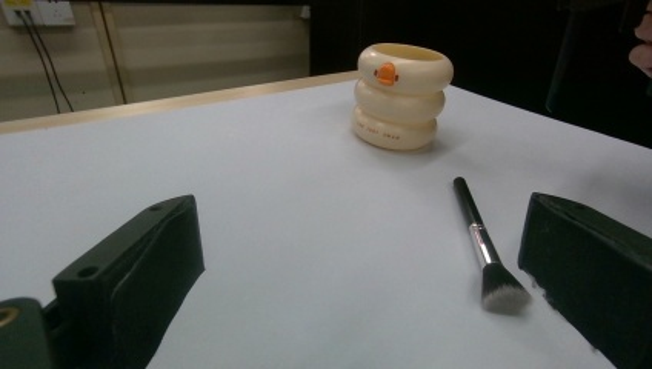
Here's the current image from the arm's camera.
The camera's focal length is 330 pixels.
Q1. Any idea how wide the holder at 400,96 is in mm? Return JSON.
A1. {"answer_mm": 98}

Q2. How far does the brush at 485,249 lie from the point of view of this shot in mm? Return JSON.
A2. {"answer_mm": 238}

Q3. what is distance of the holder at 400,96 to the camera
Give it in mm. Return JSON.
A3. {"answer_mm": 341}

